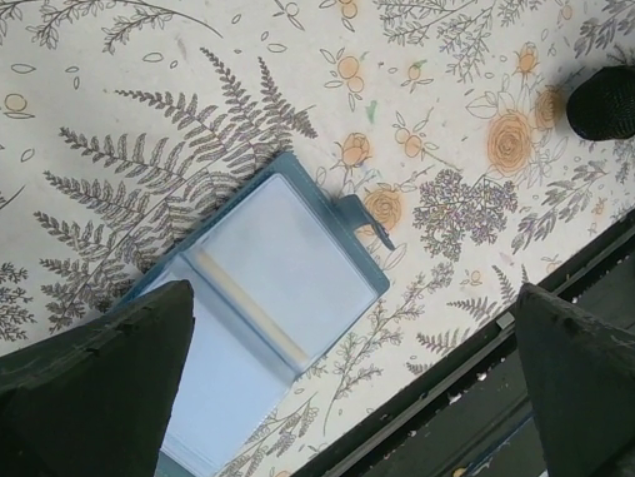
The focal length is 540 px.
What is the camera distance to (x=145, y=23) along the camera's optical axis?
24.0cm

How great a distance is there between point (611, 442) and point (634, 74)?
1.033 feet

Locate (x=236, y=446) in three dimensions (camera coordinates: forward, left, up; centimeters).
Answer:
(28.3, 4.1, -10.7)

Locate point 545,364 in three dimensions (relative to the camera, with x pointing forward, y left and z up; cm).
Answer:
(12.0, -5.2, -2.9)

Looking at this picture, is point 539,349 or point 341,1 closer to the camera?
point 539,349

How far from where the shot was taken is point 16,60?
223 mm

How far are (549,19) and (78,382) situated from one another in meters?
0.35

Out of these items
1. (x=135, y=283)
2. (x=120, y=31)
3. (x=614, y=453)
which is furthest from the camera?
(x=135, y=283)

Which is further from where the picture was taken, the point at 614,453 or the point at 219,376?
the point at 219,376

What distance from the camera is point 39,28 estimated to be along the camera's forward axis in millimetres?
224

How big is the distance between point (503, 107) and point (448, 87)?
4.7 centimetres

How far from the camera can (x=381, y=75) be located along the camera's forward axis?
0.966 ft

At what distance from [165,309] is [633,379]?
3.87 inches

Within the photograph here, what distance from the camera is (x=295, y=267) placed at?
282mm

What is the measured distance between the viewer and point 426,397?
358 millimetres

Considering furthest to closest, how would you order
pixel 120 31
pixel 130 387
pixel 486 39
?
pixel 486 39 > pixel 120 31 > pixel 130 387

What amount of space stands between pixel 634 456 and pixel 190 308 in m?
0.11

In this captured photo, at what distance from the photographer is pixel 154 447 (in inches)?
4.93

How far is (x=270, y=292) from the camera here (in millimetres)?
279

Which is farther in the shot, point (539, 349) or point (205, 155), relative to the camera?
point (205, 155)

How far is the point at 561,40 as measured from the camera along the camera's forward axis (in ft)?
1.14

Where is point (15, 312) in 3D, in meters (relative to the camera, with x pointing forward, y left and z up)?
(0.242, 0.130, -0.032)

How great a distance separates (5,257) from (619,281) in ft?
1.38
